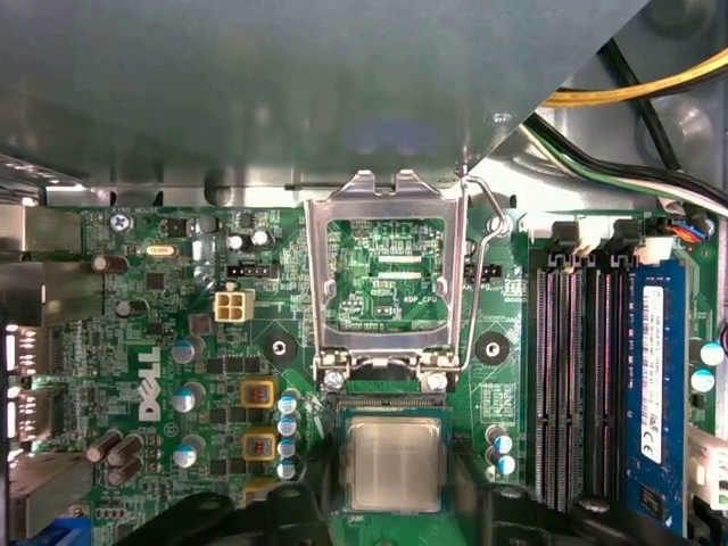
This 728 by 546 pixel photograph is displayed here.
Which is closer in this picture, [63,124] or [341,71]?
[341,71]

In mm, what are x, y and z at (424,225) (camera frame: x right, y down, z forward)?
(21, -19, 159)

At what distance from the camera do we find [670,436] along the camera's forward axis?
5.17 inches

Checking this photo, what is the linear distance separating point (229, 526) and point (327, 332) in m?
0.073

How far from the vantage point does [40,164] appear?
0.133m

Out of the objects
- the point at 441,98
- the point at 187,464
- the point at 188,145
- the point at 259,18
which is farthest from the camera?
the point at 187,464

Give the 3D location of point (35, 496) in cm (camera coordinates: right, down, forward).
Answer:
(-9.7, 6.4, 13.1)

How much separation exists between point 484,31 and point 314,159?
74mm

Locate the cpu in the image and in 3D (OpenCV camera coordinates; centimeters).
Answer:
(393,461), at (1.0, 6.2, 15.2)

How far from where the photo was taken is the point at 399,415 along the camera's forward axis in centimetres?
15.5

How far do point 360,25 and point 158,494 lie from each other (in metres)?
0.168

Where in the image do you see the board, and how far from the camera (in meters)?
(172,342), 0.160 meters

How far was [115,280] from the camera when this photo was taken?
159 mm

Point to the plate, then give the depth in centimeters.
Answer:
(387, 208), 13.5 centimeters

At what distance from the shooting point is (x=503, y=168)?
16.7cm

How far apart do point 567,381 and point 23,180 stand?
0.654 ft

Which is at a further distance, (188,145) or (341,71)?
(188,145)

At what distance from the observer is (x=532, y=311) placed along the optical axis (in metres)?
0.158

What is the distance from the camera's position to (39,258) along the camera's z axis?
13.8cm

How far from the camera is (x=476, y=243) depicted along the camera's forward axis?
0.515 feet
